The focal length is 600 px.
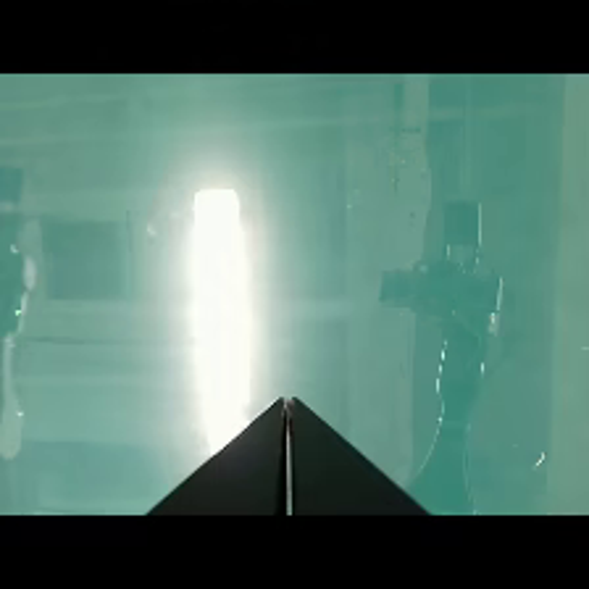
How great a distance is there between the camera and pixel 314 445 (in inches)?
5.41

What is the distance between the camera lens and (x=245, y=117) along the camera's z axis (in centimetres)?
39.1

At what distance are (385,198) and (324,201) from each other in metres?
0.04

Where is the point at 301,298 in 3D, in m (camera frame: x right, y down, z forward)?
(0.030, -0.019, 0.403)

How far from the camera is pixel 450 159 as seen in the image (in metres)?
0.37

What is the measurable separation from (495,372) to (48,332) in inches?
12.22

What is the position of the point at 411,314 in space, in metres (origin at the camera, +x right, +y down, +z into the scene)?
(0.101, -0.008, 0.391)

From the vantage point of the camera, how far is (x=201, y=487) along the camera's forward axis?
114 millimetres

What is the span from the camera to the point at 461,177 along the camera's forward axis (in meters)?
0.37

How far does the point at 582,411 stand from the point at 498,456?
0.06m

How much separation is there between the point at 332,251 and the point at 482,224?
94 mm

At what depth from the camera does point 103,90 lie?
0.41m

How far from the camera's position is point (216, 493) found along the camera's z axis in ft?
0.36

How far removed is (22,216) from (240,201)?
15.9 cm

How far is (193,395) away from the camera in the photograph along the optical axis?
1.406 ft

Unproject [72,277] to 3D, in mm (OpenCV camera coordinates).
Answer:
(-131, -36, 429)

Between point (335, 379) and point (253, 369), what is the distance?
0.06 m

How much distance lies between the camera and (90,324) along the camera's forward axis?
1.420 ft
